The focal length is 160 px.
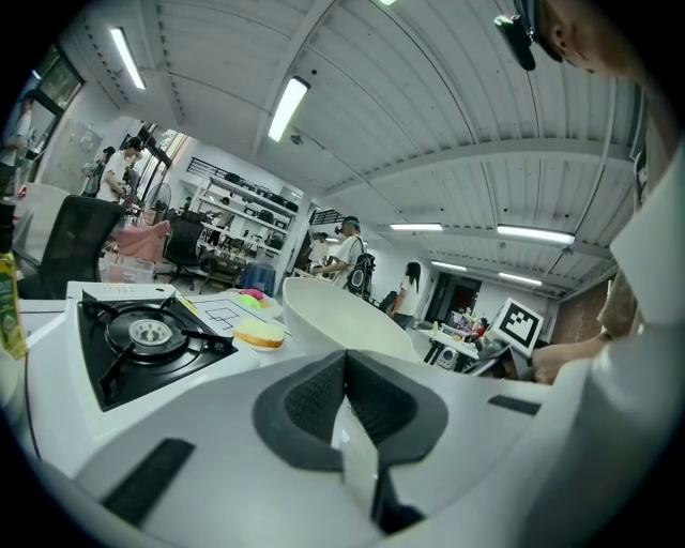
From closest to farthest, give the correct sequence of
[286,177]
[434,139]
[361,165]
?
1. [434,139]
2. [361,165]
3. [286,177]

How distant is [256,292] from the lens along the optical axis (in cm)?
212.6

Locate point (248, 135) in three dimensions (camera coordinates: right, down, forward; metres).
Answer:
(-1.726, -2.517, 2.166)

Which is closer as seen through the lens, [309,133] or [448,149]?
[448,149]

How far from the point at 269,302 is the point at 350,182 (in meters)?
2.666

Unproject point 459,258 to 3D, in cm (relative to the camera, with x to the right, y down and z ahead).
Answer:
(364.6, -45.0, 442.4)

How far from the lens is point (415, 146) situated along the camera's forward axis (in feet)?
5.422

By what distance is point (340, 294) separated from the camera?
1.547 feet

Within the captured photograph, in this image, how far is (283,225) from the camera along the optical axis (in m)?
3.132

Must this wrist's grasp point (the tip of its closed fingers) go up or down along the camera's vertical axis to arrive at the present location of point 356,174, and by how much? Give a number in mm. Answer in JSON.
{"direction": "up", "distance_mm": 1750}

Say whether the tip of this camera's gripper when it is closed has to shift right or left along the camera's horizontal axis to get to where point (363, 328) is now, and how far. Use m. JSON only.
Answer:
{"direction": "right", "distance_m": 0.049}

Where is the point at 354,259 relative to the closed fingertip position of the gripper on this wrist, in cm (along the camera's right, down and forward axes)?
(9.9, -17.8, 139.8)

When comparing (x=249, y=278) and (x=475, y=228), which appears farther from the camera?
(x=475, y=228)

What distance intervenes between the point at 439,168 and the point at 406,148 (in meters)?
0.557

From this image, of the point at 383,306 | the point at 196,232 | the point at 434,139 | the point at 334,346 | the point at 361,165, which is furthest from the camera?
the point at 383,306

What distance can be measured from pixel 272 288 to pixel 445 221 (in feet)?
12.259

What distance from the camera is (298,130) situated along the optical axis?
193.1 cm

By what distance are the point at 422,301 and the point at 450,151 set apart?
4.444 meters

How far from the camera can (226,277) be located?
2.306 meters

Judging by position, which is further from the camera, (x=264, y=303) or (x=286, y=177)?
(x=286, y=177)

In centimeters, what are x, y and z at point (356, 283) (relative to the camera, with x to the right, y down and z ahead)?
(11.6, 8.9, 137.5)

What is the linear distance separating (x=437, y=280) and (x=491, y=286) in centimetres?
188.6

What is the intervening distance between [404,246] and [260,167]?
15.452 feet

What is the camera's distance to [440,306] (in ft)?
16.962

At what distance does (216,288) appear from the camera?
222.3 cm

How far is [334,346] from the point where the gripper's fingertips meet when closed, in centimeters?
10.2

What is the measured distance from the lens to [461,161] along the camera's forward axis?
139.6 cm
